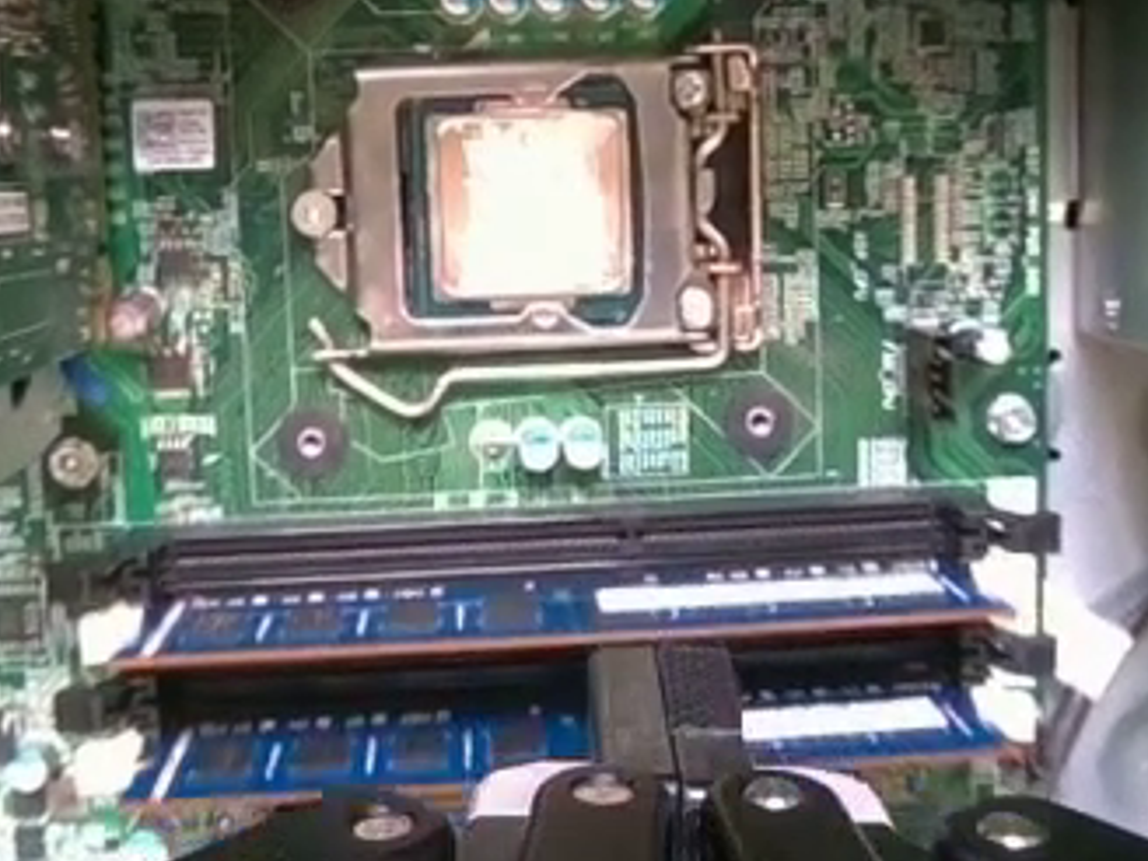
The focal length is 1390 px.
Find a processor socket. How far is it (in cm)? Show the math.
Pixel: (558, 204)
Endpoints: (315, 246), (758, 218)
Apparent size = √((758 - 315)² + (246 - 218)²) = 444 px
True size ≈ 7.3 cm
Depth = focal length · true size / apparent size = 1390 · 7.3 / 444 = 22.9 cm
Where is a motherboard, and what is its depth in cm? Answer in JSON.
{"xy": [285, 19], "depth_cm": 22.2}
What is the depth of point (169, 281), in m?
0.23
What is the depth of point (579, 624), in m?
0.21
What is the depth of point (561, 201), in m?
0.22
